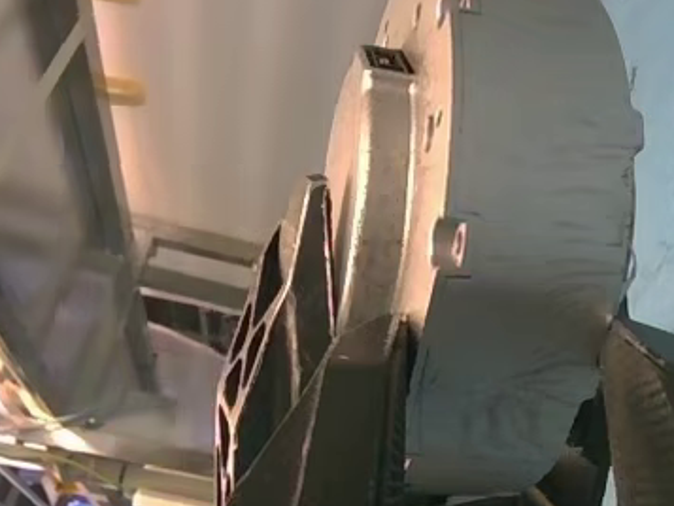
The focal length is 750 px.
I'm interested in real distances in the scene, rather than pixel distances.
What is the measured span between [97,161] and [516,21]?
85.5cm

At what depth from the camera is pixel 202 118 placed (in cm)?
86.3

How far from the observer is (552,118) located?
0.090 m

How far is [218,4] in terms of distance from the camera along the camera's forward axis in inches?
28.57

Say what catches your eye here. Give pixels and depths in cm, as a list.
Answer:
- motor housing (523, 257): 8.7 cm

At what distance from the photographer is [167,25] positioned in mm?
764

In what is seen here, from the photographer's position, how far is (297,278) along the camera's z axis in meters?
0.118

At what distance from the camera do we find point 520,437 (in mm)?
99

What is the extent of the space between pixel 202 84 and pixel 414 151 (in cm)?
75.1

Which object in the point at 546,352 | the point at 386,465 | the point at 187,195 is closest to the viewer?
the point at 386,465

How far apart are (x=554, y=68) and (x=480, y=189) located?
0.068ft

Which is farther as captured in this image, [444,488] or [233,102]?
[233,102]

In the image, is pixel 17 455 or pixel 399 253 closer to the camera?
pixel 399 253

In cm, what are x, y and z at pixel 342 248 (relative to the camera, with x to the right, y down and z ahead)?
(0.1, -0.1, 11.1)

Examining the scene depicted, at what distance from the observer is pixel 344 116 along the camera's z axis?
0.397ft

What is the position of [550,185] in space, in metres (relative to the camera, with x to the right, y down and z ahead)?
(0.026, -0.008, 0.088)

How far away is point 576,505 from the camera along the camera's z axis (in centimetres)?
14.9

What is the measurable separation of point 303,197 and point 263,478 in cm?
6.1
